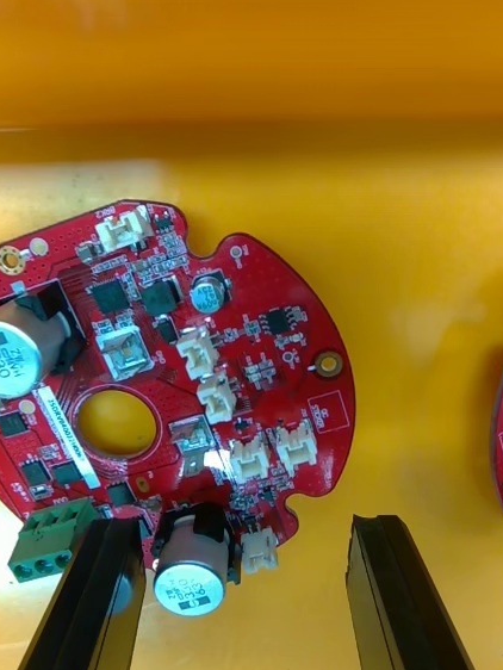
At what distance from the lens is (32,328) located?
8.7cm

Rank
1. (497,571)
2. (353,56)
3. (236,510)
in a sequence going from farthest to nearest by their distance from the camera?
(497,571)
(236,510)
(353,56)

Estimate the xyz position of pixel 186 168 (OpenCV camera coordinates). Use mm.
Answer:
(-14, -36, 100)

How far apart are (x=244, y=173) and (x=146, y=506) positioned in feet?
0.271

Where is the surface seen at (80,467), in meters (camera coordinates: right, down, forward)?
(-0.041, 0.032, 0.113)

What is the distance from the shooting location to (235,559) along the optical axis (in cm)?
11.7

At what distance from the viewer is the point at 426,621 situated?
0.248 ft

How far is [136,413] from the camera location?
0.113 metres

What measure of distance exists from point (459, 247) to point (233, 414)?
0.224 feet

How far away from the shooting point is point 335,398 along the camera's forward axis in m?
0.109

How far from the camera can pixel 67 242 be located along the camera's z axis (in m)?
0.093

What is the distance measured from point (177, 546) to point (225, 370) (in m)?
0.041

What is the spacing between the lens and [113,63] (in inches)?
3.60

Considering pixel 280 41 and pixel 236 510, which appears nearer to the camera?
pixel 280 41

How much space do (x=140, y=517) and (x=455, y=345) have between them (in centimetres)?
9.1

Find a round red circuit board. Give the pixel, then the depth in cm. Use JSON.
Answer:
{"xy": [154, 380], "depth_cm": 10.4}

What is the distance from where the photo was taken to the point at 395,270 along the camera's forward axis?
0.371 feet

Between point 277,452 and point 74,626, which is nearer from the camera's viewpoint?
point 74,626
